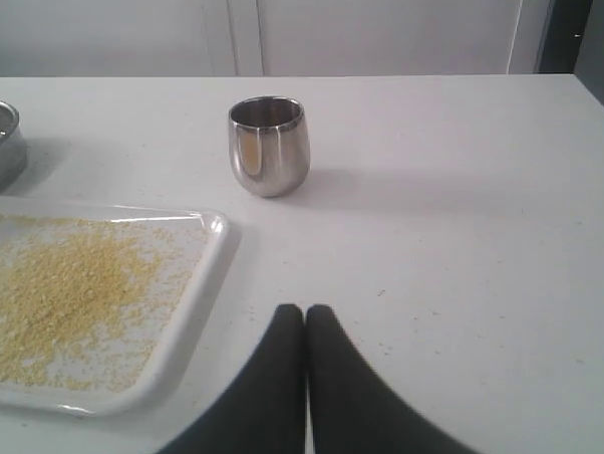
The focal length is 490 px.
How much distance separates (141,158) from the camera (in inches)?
20.79

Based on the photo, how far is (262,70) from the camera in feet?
3.89

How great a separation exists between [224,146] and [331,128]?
0.416ft

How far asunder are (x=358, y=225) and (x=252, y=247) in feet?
0.30

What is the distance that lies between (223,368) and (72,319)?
0.11 metres

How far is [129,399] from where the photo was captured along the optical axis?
0.936ft

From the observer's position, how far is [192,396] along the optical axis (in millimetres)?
292

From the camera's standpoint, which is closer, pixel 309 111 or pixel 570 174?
pixel 570 174

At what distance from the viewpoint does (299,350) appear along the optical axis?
0.09 metres

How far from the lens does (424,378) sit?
0.30 metres

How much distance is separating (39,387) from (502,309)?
29.4 cm

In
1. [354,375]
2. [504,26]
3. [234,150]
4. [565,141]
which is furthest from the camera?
[504,26]

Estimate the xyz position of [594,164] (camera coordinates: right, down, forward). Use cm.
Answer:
(28.4, -6.1, 48.8)

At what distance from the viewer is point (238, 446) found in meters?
0.07

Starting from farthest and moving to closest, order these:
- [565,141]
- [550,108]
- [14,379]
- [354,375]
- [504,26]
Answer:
[504,26] > [550,108] > [565,141] > [14,379] > [354,375]

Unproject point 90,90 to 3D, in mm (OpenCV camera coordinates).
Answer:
(-300, -194, 699)

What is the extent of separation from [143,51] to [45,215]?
2.782 feet

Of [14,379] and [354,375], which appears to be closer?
[354,375]

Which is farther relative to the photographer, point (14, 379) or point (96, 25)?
point (96, 25)

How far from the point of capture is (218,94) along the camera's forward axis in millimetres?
671

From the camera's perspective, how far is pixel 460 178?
47.5 cm

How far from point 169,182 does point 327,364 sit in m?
0.43

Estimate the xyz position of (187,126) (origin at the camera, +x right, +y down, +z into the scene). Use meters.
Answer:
(-0.139, -0.122, 0.593)
